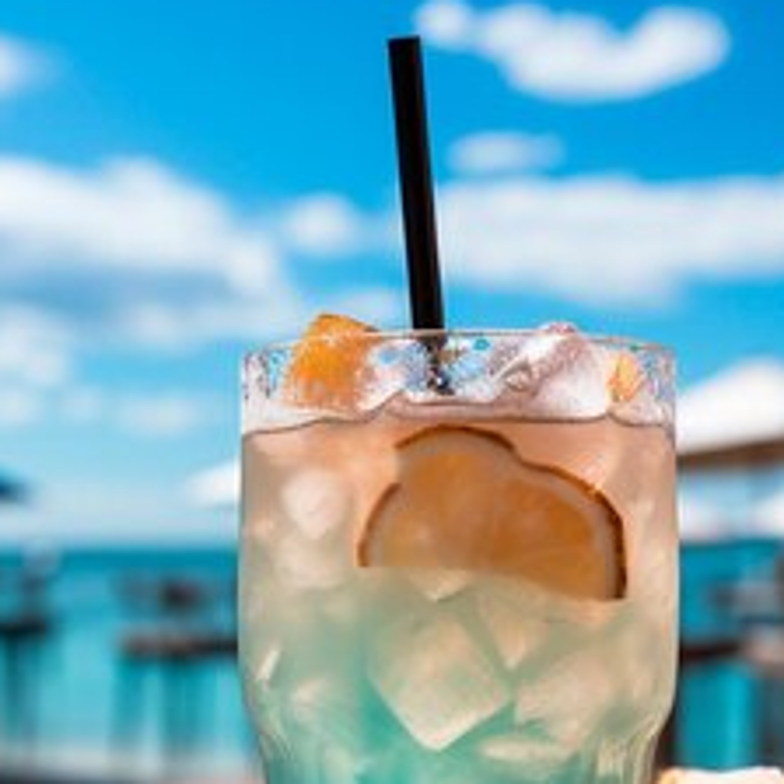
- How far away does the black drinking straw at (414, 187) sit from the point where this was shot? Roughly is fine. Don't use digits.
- four hundred seventeen millimetres
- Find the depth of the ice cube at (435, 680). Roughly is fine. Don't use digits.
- three hundred eighty-eight millimetres
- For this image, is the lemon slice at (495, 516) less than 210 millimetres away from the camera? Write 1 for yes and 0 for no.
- 0
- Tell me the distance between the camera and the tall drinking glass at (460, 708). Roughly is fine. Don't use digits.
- three hundred eighty-seven millimetres
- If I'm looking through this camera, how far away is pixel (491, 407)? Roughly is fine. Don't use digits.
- three hundred eighty-two millimetres
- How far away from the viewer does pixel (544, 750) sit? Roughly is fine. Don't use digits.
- three hundred eighty-seven millimetres
